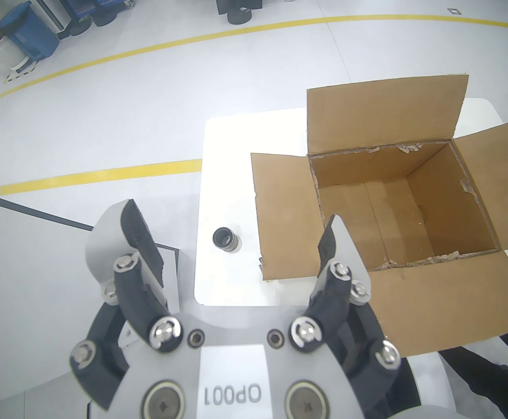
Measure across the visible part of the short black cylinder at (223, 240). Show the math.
Actual size ≈ 4.9 cm
Endpoints: (217, 247), (232, 232)
Size in the image = √((232 - 217)² + (247 - 232)²) = 21 px
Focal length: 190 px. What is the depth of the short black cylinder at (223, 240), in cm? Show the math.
Distance from the camera = focal length × actual size / size in the image = 190 × 4.9 / 21 = 44.3 cm
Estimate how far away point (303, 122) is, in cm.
60.4
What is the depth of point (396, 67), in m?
1.412
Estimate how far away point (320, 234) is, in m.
0.326
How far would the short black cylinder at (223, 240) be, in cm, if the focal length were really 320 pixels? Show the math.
Distance from the camera = focal length × actual size / size in the image = 320 × 4.9 / 21 = 74.7 cm
